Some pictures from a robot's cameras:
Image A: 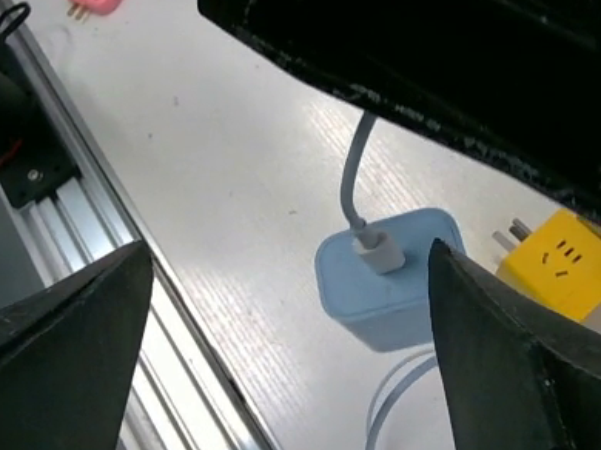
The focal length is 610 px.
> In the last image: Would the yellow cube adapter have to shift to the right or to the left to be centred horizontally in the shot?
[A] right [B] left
B
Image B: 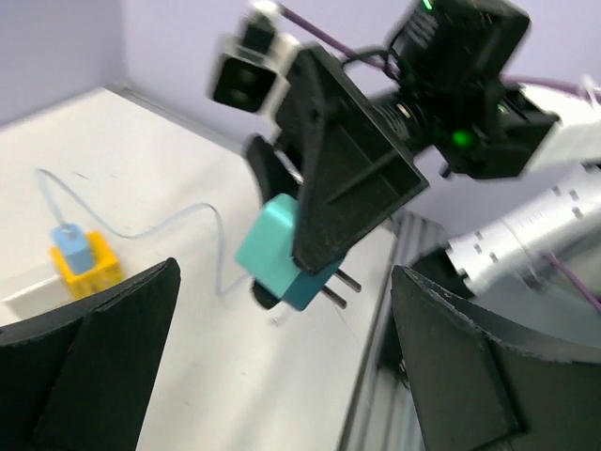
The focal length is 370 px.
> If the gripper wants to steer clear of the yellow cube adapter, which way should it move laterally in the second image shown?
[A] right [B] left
A
